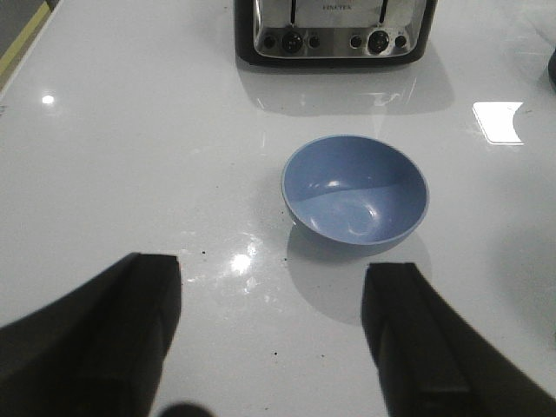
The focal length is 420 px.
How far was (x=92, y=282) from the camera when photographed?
3.72 inches

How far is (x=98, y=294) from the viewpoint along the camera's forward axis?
89 millimetres

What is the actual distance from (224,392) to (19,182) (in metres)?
0.319

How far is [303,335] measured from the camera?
0.355 m

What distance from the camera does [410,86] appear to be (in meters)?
0.582

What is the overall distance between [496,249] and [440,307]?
0.365m

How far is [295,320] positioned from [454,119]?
336mm

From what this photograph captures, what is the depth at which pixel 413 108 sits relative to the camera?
552 mm

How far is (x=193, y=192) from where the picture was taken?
45.5 cm

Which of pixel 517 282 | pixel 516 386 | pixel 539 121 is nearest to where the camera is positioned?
pixel 516 386

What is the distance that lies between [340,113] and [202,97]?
0.593 feet

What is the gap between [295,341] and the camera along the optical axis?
351mm

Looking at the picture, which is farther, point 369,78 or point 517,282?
point 369,78

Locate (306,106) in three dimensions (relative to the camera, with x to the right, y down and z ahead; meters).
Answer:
(0.036, -0.107, 0.552)

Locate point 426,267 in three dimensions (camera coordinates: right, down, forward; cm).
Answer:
(13.8, 7.3, 40.0)

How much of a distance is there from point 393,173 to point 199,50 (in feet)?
1.191

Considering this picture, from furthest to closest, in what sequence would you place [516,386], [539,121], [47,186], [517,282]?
[539,121] > [47,186] > [517,282] > [516,386]

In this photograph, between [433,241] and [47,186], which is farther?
[47,186]

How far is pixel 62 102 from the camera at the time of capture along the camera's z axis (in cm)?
55.2

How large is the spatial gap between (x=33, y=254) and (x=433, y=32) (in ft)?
2.052

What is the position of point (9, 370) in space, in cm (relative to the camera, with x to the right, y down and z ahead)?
(-4.1, 2.7, 6.5)

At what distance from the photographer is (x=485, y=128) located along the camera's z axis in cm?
52.7

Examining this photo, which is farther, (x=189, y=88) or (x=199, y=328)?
(x=189, y=88)
